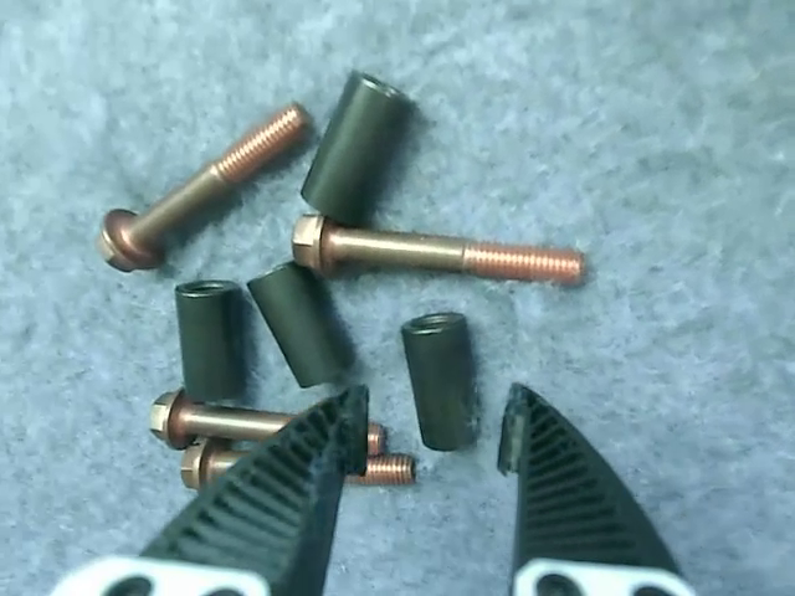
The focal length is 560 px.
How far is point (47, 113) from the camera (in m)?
0.177
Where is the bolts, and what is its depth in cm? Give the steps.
Location: (435, 252)
Edge pixels: (294, 240), (582, 279)
Apparent size = √((582 - 294)² + (279 - 240)²) = 291 px
True size ≈ 7.4 cm
Depth = focal length · true size / apparent size = 560 · 7.4 / 291 = 14.2 cm
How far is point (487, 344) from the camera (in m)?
0.155
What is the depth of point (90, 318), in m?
0.194
